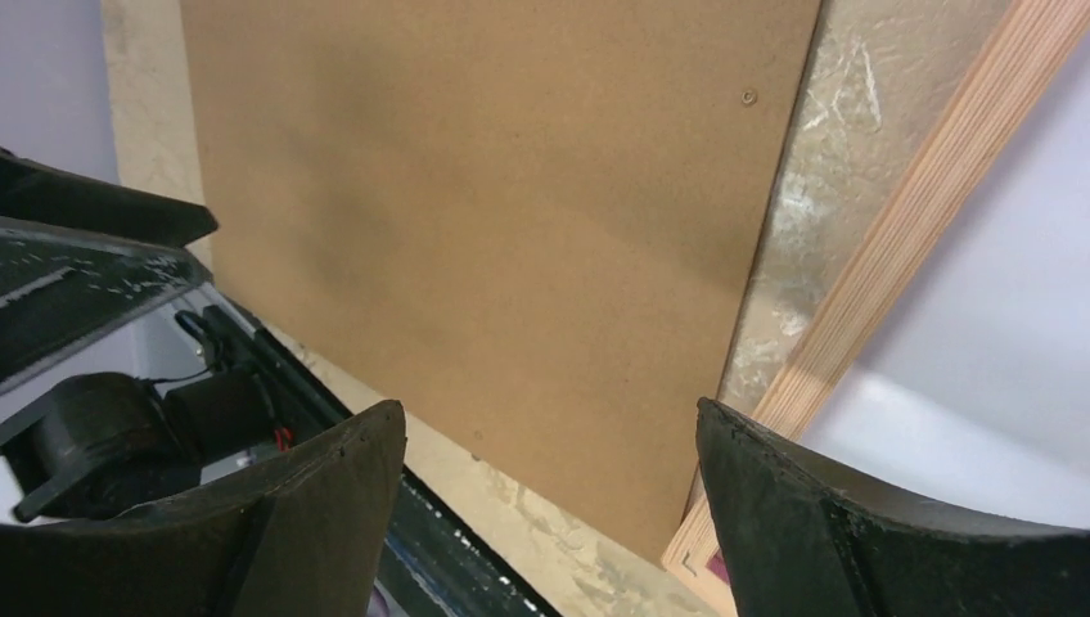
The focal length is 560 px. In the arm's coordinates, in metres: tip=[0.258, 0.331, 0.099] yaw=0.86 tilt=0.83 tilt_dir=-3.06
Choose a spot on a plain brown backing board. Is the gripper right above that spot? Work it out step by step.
Plain brown backing board: pixel (490, 163)
Going straight down, the gripper lands at: (681, 341)
Offset right in the image ≈ -0.090 m
Offset up in the image ≈ 0.063 m
Image right, in the arm's axes = (cos(yaw), sin(yaw)) = (cos(0.86), sin(0.86)) = (0.652, 0.758)
Image up, in the arm's axes = (-sin(yaw), cos(yaw)) = (-0.758, 0.652)
Move = offset right × image right + offset up × image up = -0.090 × (0.652, 0.758) + 0.063 × (-0.758, 0.652) = (-0.106, -0.027) m
New position = tip + move = (0.258, 0.331) + (-0.106, -0.027) = (0.152, 0.304) m
Length of the move = √((-0.106)² + (-0.027)²) = 0.109 m
Lined up (within 0.02 m)? 0.109 ≥ 0.02, so no
